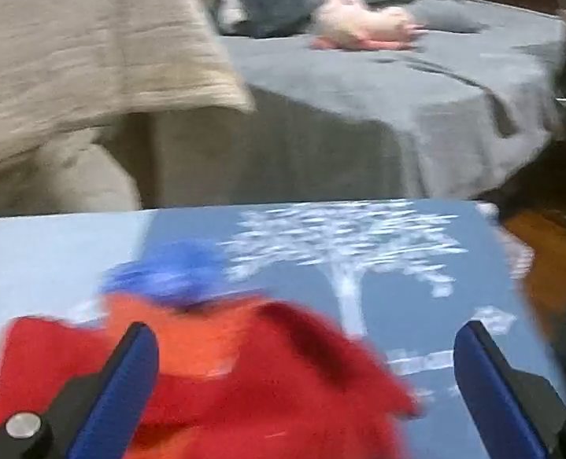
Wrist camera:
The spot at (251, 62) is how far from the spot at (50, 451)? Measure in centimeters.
around 125.0 cm
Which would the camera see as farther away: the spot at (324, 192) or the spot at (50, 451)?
the spot at (324, 192)
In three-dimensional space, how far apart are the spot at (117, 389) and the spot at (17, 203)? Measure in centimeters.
around 177.9 cm
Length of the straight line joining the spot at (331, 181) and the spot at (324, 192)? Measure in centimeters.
around 4.1 cm
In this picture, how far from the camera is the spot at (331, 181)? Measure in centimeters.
around 100.1 cm
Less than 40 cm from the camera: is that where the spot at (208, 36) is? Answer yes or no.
no
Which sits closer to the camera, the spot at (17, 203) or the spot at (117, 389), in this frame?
the spot at (117, 389)
